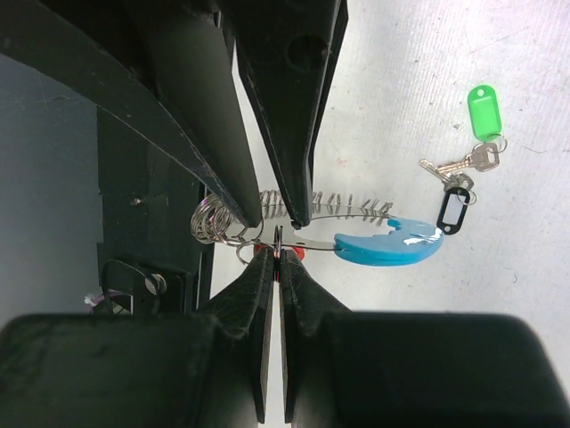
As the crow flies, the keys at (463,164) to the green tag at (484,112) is 4.8 centimetres.
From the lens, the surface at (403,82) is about 31.9 centimetres away.
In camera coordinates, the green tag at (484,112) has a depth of 30.8 centimetres.
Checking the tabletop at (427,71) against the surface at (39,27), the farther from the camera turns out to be the tabletop at (427,71).
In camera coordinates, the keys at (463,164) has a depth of 32.5 centimetres.
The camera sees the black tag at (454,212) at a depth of 33.7 centimetres.
